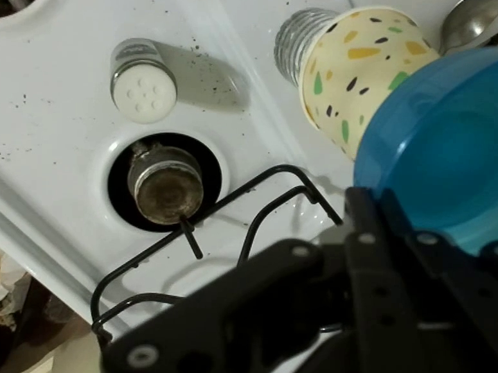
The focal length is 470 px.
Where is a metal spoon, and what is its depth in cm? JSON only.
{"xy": [473, 13], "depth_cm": 39.1}
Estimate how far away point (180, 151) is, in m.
0.421
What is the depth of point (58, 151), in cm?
38.6
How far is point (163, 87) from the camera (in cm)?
30.2
